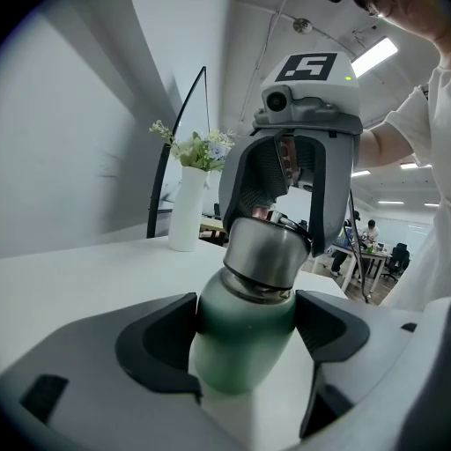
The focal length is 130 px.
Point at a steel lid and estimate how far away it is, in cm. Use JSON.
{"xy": [266, 251], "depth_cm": 7.4}
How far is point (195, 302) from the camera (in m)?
0.094
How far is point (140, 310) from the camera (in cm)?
5.5
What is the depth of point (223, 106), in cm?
261.7
